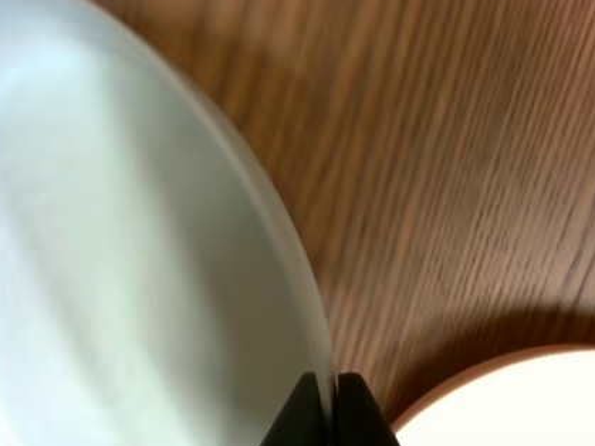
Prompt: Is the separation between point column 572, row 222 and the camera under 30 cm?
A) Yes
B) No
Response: A

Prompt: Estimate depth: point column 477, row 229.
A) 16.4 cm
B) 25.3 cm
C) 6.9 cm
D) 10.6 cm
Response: A

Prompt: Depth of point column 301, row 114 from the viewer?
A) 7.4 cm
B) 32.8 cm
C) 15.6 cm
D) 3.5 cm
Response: C

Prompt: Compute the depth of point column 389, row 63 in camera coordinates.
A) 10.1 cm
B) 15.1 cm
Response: B

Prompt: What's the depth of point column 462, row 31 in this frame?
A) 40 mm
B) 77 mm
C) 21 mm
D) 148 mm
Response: D

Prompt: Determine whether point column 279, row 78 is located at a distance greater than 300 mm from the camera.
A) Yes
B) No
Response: B

